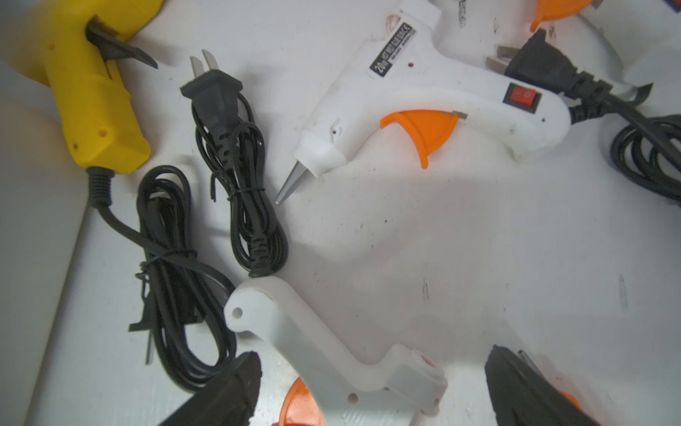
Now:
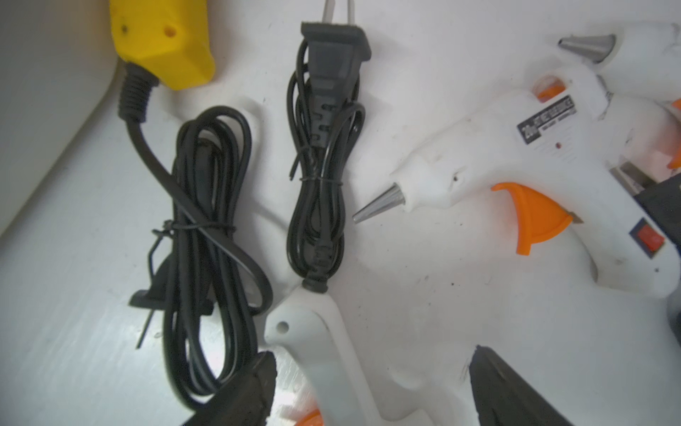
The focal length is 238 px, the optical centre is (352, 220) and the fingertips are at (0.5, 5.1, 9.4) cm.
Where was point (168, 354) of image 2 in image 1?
[163, 359]
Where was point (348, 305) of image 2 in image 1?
[305, 276]
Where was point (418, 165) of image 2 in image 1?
[306, 137]
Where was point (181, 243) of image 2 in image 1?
[152, 274]
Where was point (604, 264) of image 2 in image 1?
[507, 140]
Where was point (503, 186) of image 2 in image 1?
[387, 120]
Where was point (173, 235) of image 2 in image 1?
[147, 271]
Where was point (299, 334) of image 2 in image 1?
[253, 314]
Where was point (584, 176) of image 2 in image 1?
[442, 75]
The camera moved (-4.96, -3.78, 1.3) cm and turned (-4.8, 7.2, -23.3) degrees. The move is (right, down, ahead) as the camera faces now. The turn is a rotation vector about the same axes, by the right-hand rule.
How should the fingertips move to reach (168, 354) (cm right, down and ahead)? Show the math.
Match in image 1: (163, 359)
Lens distortion: small
Without the rotation = (163, 359) rotated by (4.8, -7.2, 23.3) degrees = (75, 251)
Disparity in y = 251 − 354 = -103 px
Pixels from centre = 251 − 220 = 31 px
Depth = (focal length × move down − pixels from centre × move ahead) ÷ disparity = (238 × (-3.78) − 31 × 1.3) ÷ (-103) = (-899.64 − 40.3) ÷ (-103) = -939.94 ÷ (-103) = 9.1 cm
Right of the camera ≈ -7.1 cm
Down from the camera ≈ 4.8 cm
From the fingertips = (right, down, depth) − fingertips = (-7.1, 4.8, 9.1) − (0.5, 5.1, 9.4) = (-7.6, -0.3, -0.3) cm
Is that point where the fingertips would close? no
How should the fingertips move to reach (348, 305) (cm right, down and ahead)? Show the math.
Match in image 1: (305, 276)
Lens distortion: small
Without the rotation = (305, 276) rotated by (4.8, -7.2, 23.3) degrees = (259, 228)
Disparity in x = 259 − 348 = -89 px
Pixels from centre = 259 − 352 = -93 px
Depth = (focal length × move right − pixels from centre × move ahead) ÷ disparity = (238 × (-4.96) − (-93) × 1.3) ÷ (-89) = (-1180.48 − (-120.9)) ÷ (-89) = -1059.58 ÷ (-89) = 11.9 cm
Right of the camera ≈ -0.2 cm
Down from the camera ≈ 4.0 cm
From the fingertips = (right, down, depth) − fingertips = (-0.2, 4.0, 11.9) − (0.5, 5.1, 9.4) = (-0.7, -1.1, 2.5) cm
Is that point where the fingertips would close? no
